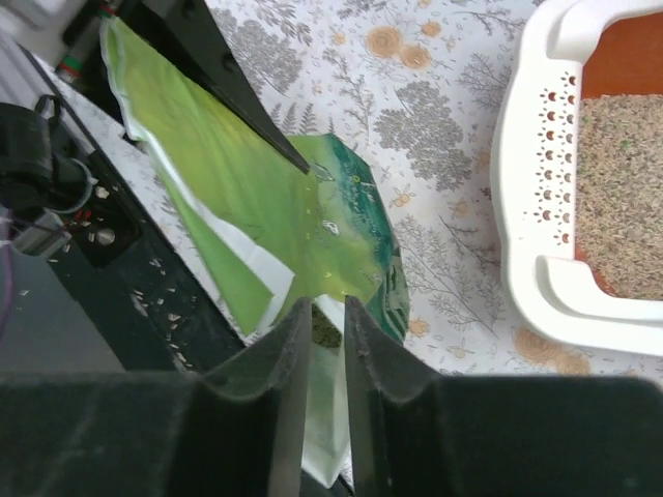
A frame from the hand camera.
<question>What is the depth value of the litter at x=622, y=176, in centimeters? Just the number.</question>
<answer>38.6</answer>
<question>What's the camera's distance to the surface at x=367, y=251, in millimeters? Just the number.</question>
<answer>265</answer>
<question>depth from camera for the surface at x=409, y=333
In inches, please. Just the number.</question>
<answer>16.4</answer>
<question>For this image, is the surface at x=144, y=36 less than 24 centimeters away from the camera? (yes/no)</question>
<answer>yes</answer>
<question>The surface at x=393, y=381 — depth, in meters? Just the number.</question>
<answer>0.074</answer>
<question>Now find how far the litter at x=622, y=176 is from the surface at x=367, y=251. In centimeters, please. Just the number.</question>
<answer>29.2</answer>
